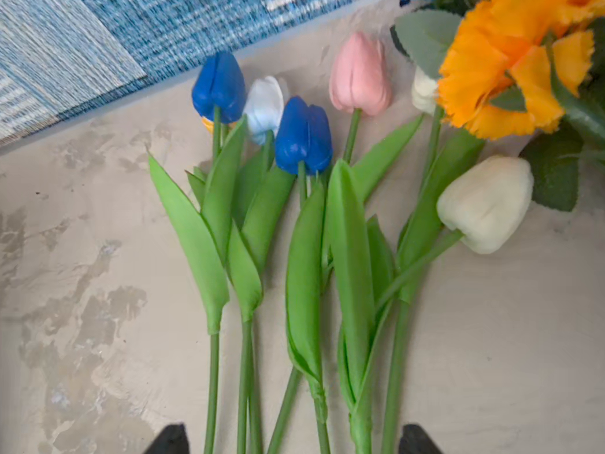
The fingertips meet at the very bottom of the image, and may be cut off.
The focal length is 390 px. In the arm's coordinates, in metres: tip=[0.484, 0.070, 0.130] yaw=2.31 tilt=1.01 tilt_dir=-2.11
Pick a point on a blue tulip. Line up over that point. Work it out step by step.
Blue tulip: pixel (219, 85)
Going straight down, the gripper lands at: (378, 449)
Offset right in the image ≈ -0.066 m
Offset up in the image ≈ 0.185 m
Image right, in the arm's axes = (cos(yaw), sin(yaw)) = (cos(2.31), sin(2.31)) = (-0.674, 0.739)
Image up, in the arm's axes = (-sin(yaw), cos(yaw)) = (-0.739, -0.674)
Move = offset right · image right + offset up · image up = -0.066 · (-0.674, 0.739) + 0.185 · (-0.739, -0.674) = (-0.092, -0.173) m
Target = tip + move = (0.484, 0.070) + (-0.092, -0.173) = (0.392, -0.103) m
Distance to move = √((-0.092)² + (-0.173)²) = 0.196 m
Already lined up (within 0.02 m)? 0.196 ≥ 0.02, so no
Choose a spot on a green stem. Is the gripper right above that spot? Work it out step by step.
Green stem: pixel (215, 339)
Going straight down, the gripper lands at: (378, 449)
Offset right in the image ≈ -0.084 m
Offset up in the image ≈ 0.051 m
Image right, in the arm's axes = (cos(yaw), sin(yaw)) = (cos(2.31), sin(2.31)) = (-0.674, 0.739)
Image up, in the arm's axes = (-sin(yaw), cos(yaw)) = (-0.739, -0.674)
Move = offset right · image right + offset up · image up = -0.084 · (-0.674, 0.739) + 0.051 · (-0.739, -0.674) = (0.019, -0.096) m
Target = tip + move = (0.484, 0.070) + (0.019, -0.096) = (0.503, -0.026) m
Distance to move = √(0.019² + (-0.096)²) = 0.098 m
Lined up (within 0.02 m)? 0.098 ≥ 0.02, so no
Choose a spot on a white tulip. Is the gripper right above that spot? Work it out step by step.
White tulip: pixel (485, 201)
Going straight down, the gripper lands at: (378, 449)
Offset right in the image ≈ 0.063 m
Offset up in the image ≈ 0.090 m
Image right, in the arm's axes = (cos(yaw), sin(yaw)) = (cos(2.31), sin(2.31)) = (-0.674, 0.739)
Image up, in the arm's axes = (-sin(yaw), cos(yaw)) = (-0.739, -0.674)
Move = offset right · image right + offset up · image up = 0.063 · (-0.674, 0.739) + 0.090 · (-0.739, -0.674) = (-0.109, -0.014) m
Target = tip + move = (0.484, 0.070) + (-0.109, -0.014) = (0.375, 0.056) m
Distance to move = √((-0.109)² + (-0.014)²) = 0.110 m
Lined up (within 0.02 m)? 0.110 ≥ 0.02, so no
